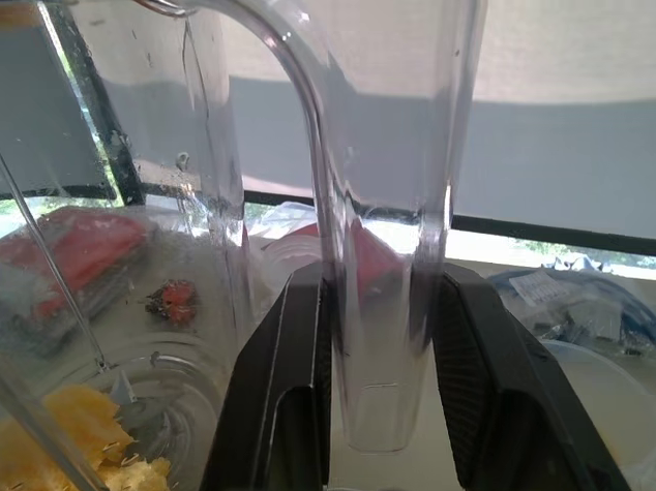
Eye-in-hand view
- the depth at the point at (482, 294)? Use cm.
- 7.4 centimeters
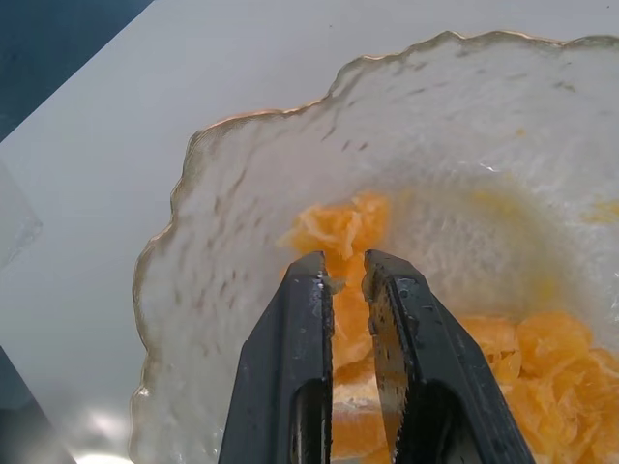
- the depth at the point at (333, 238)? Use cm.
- 14.3 centimeters
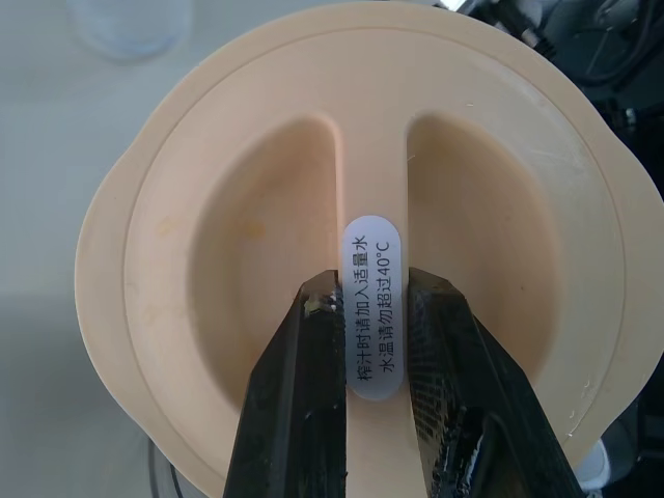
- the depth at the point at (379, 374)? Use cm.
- 8.7 centimeters
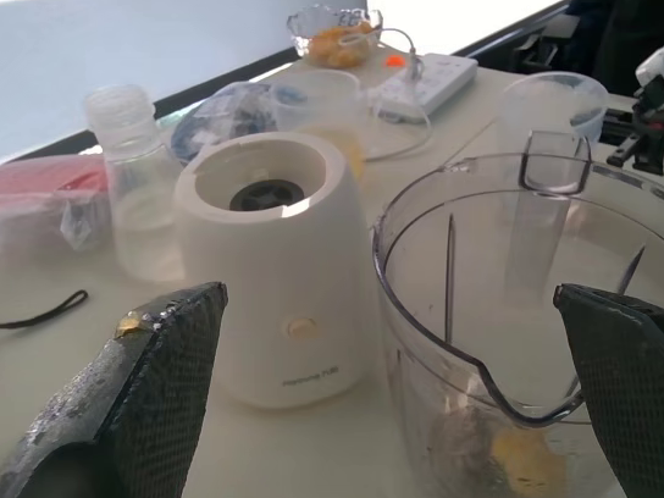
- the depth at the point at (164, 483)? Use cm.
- 6.7 centimeters
